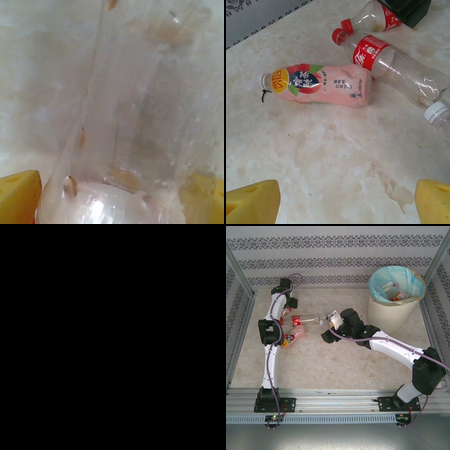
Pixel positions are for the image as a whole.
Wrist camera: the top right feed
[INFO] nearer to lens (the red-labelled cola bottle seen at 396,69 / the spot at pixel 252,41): the red-labelled cola bottle seen at 396,69
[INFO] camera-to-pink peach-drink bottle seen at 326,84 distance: 309 mm
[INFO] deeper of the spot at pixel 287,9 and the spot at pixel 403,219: the spot at pixel 287,9
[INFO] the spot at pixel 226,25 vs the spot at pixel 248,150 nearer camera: the spot at pixel 248,150
